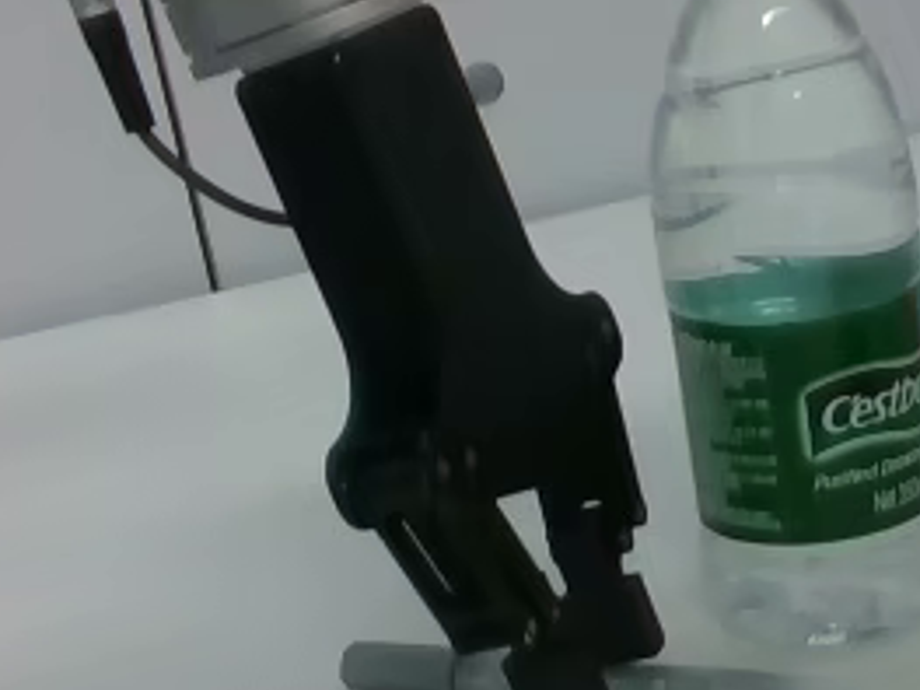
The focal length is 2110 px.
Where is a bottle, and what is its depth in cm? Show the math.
Location: (785, 166)
Opposite edges: (663, 264), (917, 236)
Span in the image = sqrt((917 - 663)^2 + (264 - 236)^2) = 256 px
Actual span: about 5.7 cm
Distance = focal length * actual span / span in the image = 2110 * 5.7 / 256 = 47.0 cm
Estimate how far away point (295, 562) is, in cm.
59.4
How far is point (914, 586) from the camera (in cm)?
49.5
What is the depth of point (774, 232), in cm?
46.0
